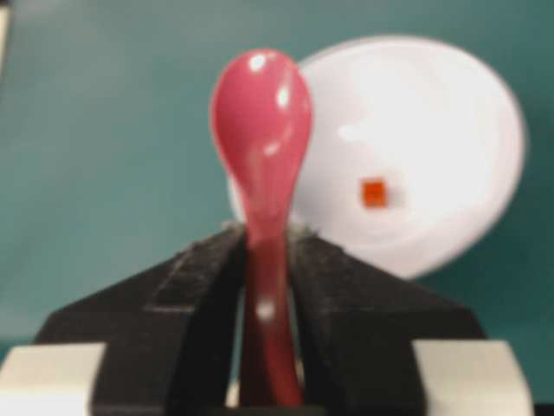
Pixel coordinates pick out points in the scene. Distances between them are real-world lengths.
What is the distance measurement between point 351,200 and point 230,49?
0.647ft

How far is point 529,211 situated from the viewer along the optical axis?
31.8cm

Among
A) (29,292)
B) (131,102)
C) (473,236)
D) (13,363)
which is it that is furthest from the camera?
(131,102)

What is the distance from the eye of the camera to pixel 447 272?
0.317 metres

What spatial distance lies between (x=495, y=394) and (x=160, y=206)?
36.3 centimetres

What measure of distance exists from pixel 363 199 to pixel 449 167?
5.4 centimetres

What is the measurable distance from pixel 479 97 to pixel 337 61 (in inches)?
3.57

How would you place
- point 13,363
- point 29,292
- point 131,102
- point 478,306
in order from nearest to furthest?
1. point 13,363
2. point 478,306
3. point 29,292
4. point 131,102

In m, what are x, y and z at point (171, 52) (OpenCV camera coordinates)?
(-0.091, -0.146, 0.502)

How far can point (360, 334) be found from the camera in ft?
0.269

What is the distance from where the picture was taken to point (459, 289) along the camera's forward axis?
311 mm

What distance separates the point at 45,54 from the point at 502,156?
0.471 metres

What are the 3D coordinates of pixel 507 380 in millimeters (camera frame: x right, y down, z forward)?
(30, 21, 73)

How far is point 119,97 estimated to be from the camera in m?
0.496

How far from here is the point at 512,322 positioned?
293 millimetres

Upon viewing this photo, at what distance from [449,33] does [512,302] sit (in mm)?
204

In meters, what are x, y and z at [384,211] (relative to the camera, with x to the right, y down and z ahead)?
(0.068, -0.003, 0.345)

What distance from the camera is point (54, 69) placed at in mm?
552

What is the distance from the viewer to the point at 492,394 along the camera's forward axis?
71 mm

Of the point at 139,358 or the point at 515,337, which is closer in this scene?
the point at 139,358

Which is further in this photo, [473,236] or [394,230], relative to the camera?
[394,230]

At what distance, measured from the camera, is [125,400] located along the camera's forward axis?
7.0 cm

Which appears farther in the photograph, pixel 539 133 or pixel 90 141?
pixel 90 141
